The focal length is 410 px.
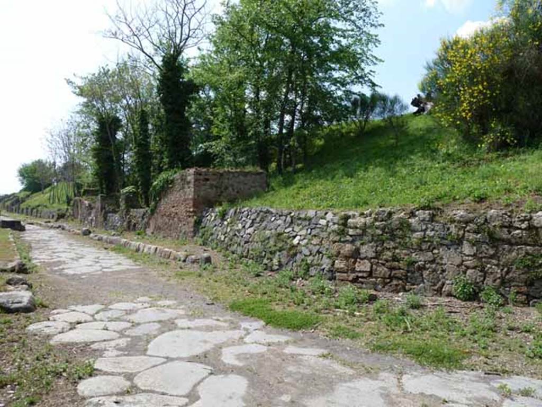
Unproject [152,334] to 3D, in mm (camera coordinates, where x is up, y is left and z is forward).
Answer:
(-1427, 1289, 4480)

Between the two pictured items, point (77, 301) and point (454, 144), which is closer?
point (77, 301)

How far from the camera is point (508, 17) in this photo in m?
10.3

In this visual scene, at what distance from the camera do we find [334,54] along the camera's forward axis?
15.9m

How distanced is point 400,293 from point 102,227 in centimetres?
1939

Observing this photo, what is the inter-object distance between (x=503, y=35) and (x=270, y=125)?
9.03 meters

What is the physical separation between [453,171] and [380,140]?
694 cm

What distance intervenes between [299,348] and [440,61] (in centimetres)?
1033

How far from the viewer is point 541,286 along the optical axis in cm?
521

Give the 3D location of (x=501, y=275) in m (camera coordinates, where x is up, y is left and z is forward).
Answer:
(-0.95, -3.07, 5.47)

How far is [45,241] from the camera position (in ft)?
50.8

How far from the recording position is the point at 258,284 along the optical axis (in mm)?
7176

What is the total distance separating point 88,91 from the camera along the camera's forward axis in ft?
91.8

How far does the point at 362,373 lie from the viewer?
3.53 m

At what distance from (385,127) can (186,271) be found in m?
11.6

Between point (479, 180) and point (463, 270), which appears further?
point (479, 180)

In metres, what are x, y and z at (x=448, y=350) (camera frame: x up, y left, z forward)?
(-1.43, -1.73, 4.00)

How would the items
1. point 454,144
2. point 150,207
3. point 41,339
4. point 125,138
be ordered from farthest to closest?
point 125,138, point 150,207, point 454,144, point 41,339

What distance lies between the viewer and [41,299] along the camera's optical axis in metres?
5.82

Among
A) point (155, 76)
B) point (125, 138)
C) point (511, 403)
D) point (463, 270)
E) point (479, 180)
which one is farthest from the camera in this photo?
point (125, 138)

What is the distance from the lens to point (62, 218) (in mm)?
33219

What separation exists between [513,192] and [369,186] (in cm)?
350

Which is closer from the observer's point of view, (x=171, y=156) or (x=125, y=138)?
(x=171, y=156)
